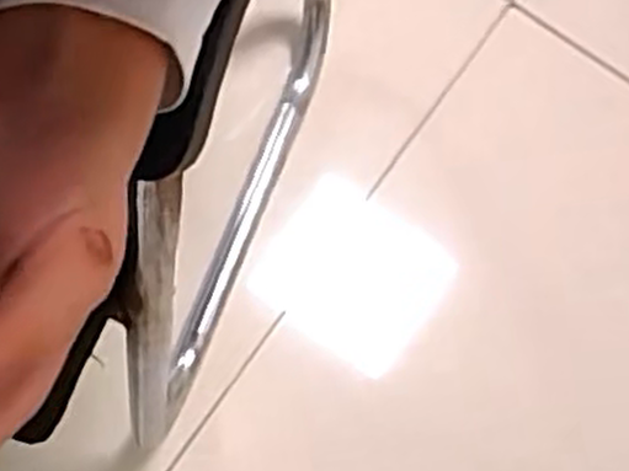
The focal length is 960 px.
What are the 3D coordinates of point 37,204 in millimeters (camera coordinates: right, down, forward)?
(-63, -7, 216)

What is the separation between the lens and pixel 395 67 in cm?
111.8

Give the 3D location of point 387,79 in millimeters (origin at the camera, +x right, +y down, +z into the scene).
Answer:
(79, -173, 1122)

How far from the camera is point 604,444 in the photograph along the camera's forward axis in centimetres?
143.8

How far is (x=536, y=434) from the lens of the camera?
4.998 ft

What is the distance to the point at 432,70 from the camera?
3.605ft

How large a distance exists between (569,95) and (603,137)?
0.079 meters

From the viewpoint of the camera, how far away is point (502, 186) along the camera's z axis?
156.2 cm

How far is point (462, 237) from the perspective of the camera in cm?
159.4

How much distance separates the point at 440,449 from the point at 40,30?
1.499m

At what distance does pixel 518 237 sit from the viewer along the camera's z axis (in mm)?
1541

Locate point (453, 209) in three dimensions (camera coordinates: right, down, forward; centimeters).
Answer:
(22.1, -3.8, 160.2)

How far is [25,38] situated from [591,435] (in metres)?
1.319

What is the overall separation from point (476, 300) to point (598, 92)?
400 millimetres

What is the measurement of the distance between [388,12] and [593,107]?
498mm

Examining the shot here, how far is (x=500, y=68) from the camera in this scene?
158.3cm

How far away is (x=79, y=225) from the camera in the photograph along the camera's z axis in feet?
0.694
